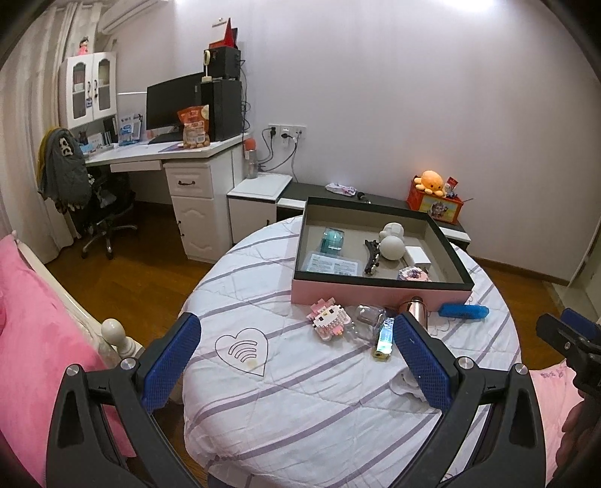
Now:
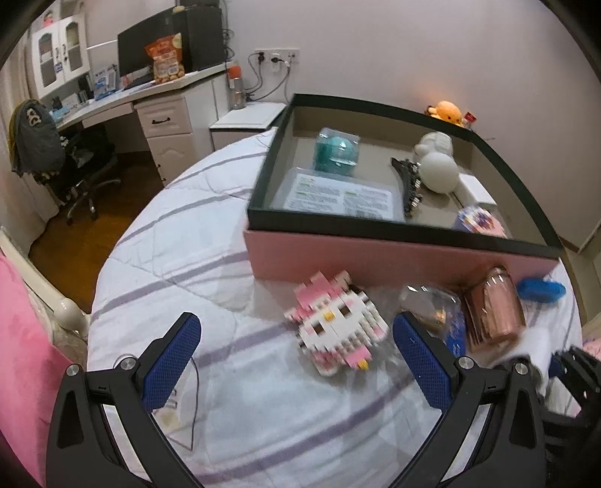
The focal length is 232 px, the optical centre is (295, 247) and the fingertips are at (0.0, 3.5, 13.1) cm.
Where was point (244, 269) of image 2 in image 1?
[286, 298]
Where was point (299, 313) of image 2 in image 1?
[313, 315]
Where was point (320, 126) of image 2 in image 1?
[323, 218]
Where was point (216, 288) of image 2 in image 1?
[273, 306]
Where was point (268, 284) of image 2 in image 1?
[298, 305]
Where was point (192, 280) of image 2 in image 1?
[260, 302]
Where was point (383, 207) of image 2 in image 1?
[352, 270]
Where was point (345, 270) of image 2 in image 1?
[332, 297]
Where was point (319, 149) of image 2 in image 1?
[322, 241]
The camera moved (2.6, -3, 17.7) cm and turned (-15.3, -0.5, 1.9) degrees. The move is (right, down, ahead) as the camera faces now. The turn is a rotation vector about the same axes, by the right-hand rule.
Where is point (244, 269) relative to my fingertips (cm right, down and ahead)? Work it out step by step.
In image 1: (286, 298)
Lens distortion: small
Without the rotation = (286, 298) rotated by (15.3, 0.5, -1.9) degrees = (289, 235)
Parallax in x = 289 - 244 = 45 px
Pixels from centre = 289 - 295 = -6 px
Depth = (focal length * move right - pixels from centre * move ahead) / parallax = (232 * 2.6 - (-6) * 17.7) / 45 = (603.2 - (-106.2)) / 45 = 709.4 / 45 = 15.8 cm
Right of the camera = (x - centre x) * depth / focal length = (244 - 295) * 15.8 / 232 = -3.5 cm
Down from the camera = (y - centre y) * depth / focal length = (269 - 247) * 15.8 / 232 = 1.5 cm
From the fingertips = (right, down, depth) - fingertips = (-3.5, 1.5, 15.8) - (0.0, 3.5, 13.1) = (-3.5, -2.0, 2.7) cm
Would the fingertips close on that exact spot? no
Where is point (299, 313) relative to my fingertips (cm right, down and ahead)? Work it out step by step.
In image 1: (313, 315)
Lens distortion: small
Without the rotation = (313, 315) rotated by (15.3, 0.5, -1.9) degrees = (315, 251)
Parallax in y = 251 - 313 = -62 px
Pixels from centre = 251 - 247 = 4 px
Depth = (focal length * move down - pixels from centre * move ahead) / parallax = (232 * (-3) - 4 * 17.7) / (-62) = (-696 - 70.8) / (-62) = -766.8 / (-62) = 12.4 cm
Right of the camera = (x - centre x) * depth / focal length = (299 - 295) * 12.4 / 232 = 0.2 cm
Down from the camera = (y - centre y) * depth / focal length = (313 - 247) * 12.4 / 232 = 3.5 cm
From the fingertips = (right, down, depth) - fingertips = (0.2, 3.5, 12.4) - (0.0, 3.5, 13.1) = (0.2, 0.0, -0.7) cm
Would the fingertips close on that exact spot? yes
